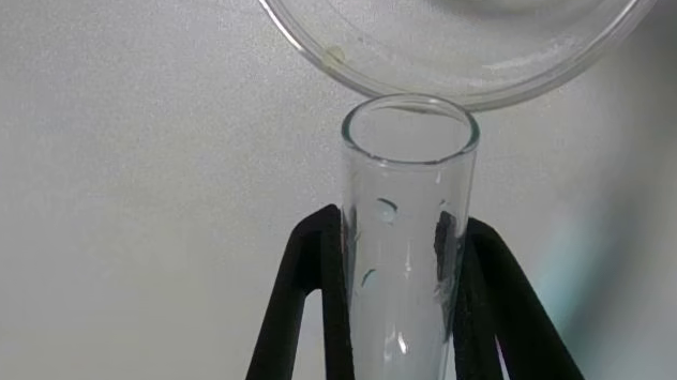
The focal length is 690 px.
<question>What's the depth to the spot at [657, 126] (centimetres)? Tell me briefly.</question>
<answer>About 17.7 centimetres from the camera.</answer>
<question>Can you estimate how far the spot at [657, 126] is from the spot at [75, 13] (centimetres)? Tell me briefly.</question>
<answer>It's about 17.4 centimetres.</answer>
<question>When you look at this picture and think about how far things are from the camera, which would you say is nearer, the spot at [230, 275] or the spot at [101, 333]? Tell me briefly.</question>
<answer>I'd say the spot at [230, 275].</answer>
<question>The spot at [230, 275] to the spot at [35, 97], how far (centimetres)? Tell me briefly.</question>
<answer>9.1 centimetres or so.</answer>
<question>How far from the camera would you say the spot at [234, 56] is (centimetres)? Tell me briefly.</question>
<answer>Close to 21.0 centimetres.</answer>
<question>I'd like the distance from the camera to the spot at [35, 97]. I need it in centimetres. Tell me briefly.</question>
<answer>24.3 centimetres or so.</answer>
